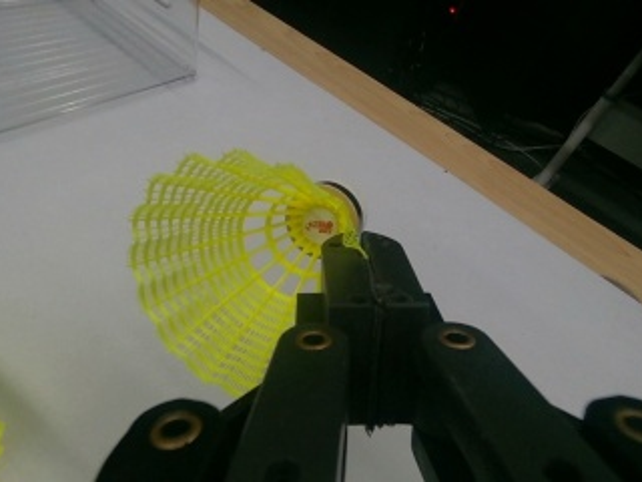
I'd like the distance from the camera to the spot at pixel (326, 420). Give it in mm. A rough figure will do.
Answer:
55
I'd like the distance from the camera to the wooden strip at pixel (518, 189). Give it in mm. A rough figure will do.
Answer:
374
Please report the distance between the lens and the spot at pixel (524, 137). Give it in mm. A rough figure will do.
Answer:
1810
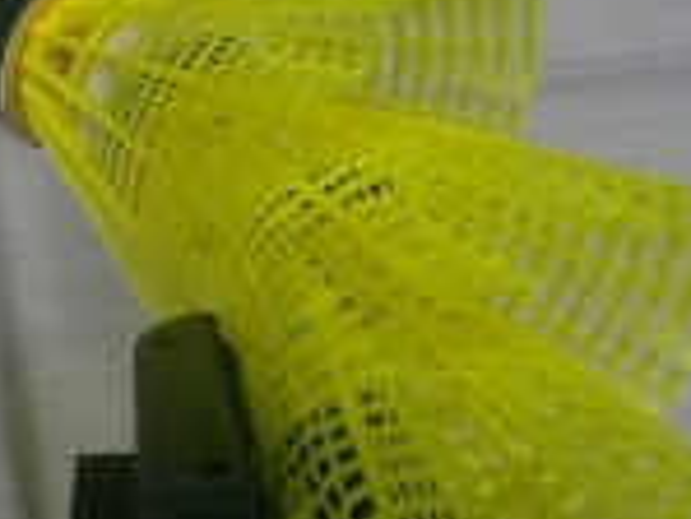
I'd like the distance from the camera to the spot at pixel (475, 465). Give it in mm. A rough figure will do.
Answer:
81
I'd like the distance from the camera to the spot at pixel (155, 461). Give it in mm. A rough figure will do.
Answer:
78
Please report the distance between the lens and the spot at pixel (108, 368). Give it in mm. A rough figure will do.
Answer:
185
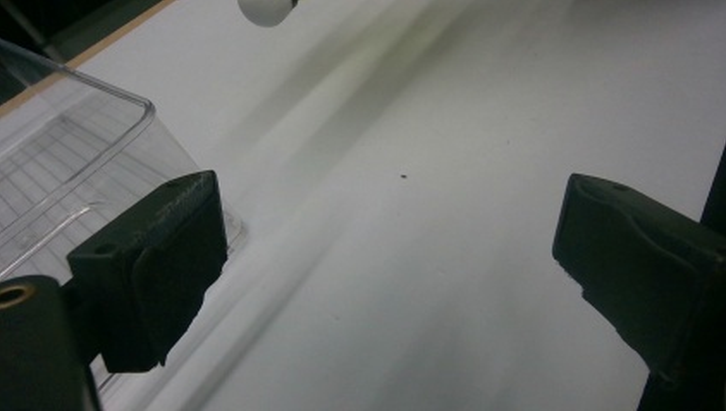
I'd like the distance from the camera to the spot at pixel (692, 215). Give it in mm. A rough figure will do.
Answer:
142
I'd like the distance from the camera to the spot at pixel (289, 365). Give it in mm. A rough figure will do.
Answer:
144
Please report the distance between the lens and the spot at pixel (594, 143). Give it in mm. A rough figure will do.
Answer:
173
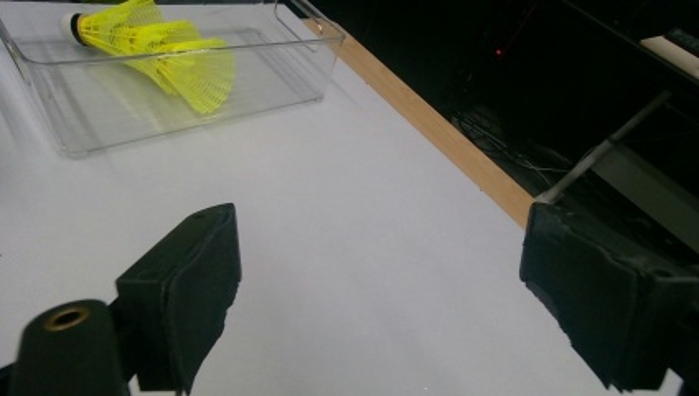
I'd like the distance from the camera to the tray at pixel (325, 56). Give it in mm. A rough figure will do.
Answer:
355
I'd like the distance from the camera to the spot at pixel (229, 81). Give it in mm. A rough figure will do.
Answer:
303
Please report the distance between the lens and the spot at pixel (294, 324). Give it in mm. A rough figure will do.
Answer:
236
